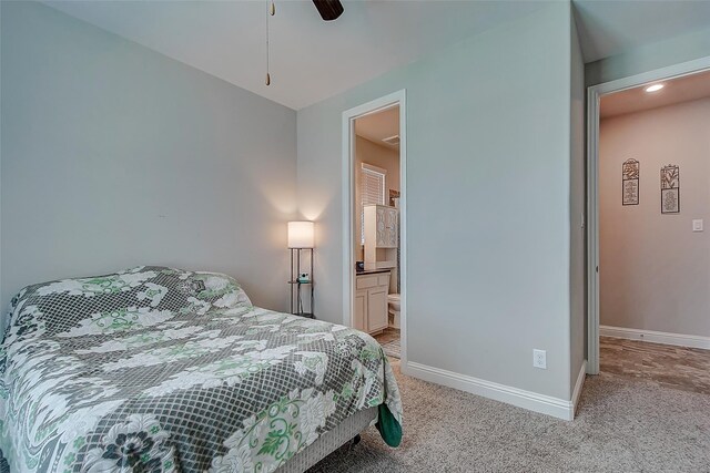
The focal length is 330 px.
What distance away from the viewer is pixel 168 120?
2580 millimetres

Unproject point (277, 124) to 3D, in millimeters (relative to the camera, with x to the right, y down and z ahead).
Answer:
(-801, -1164, 3426)

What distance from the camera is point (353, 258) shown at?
315 cm

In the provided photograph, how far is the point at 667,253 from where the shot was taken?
347cm

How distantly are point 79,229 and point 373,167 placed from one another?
3233mm

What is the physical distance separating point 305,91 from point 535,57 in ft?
6.44

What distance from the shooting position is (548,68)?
2061mm

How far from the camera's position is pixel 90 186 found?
2.19m

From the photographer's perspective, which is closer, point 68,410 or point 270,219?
point 68,410

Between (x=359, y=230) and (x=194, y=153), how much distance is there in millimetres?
2185

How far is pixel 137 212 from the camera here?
240 cm

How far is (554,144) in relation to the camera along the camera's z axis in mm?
2035

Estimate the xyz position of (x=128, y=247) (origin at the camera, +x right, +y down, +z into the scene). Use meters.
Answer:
(-1.61, 0.08, 2.34)

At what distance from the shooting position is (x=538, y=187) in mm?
2092

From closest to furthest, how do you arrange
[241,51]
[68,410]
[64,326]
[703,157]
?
1. [68,410]
2. [64,326]
3. [241,51]
4. [703,157]

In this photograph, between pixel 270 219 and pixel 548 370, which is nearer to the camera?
pixel 548 370

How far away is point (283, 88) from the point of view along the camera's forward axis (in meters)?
3.10

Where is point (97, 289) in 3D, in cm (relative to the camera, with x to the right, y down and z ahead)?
(-153, 32, 196)

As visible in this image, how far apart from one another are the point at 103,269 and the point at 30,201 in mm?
561

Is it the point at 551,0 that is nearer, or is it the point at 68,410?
the point at 68,410

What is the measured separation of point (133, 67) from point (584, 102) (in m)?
3.42

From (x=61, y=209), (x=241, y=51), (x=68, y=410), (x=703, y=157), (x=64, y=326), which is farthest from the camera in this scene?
(x=703, y=157)

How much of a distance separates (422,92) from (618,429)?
2.57 meters
